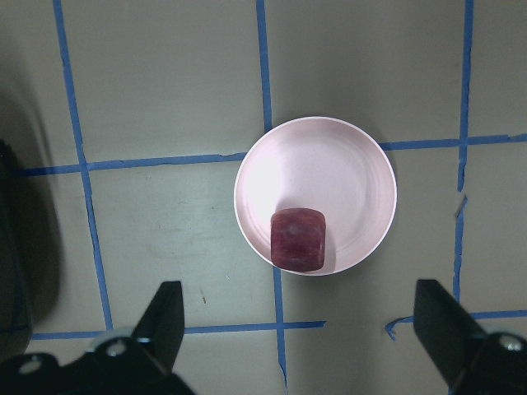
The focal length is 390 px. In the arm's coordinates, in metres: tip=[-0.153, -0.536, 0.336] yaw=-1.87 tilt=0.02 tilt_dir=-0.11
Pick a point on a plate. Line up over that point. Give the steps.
Plate: at (319, 164)
Spot straight below the gripper: (286, 178)
Gap right in the image ~ 0.041 m
Gap up in the image ~ 0.018 m
Image right, in the arm's axes = (cos(yaw), sin(yaw)) = (cos(-1.87), sin(-1.87)) = (-0.295, -0.956)
Image up, in the arm's axes = (-sin(yaw), cos(yaw)) = (0.956, -0.295)
Move = gap right * image right + gap up * image up = 0.041 * (-0.295, -0.956) + 0.018 * (0.956, -0.295) = (0.005, -0.045) m
Goal = tip + move = (-0.153, -0.536) + (0.005, -0.045) = (-0.148, -0.581) m
Length of the move = sqrt(0.005**2 + (-0.045)**2) = 0.045 m
Lined up already (within 0.02 m)? 0.045 >= 0.02, so no
